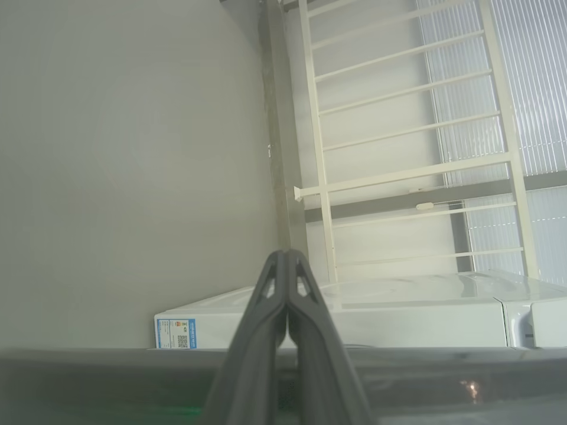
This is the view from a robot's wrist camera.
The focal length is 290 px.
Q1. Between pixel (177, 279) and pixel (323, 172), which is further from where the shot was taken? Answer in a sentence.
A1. Between pixel (323, 172) and pixel (177, 279), the one lying at greater depth is pixel (323, 172).

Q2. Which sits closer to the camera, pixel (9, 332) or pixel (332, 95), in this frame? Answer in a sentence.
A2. From the camera's viewpoint, the closer of pixel (9, 332) and pixel (332, 95) is pixel (9, 332).

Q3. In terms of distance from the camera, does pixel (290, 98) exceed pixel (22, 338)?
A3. yes

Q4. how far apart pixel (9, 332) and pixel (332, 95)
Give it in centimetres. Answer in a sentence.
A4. In the real scene, pixel (9, 332) and pixel (332, 95) are separated by 122.7 cm, point to point.

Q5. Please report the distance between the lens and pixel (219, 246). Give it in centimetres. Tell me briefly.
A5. Judging by eye, pixel (219, 246) is 92.2 cm from the camera.

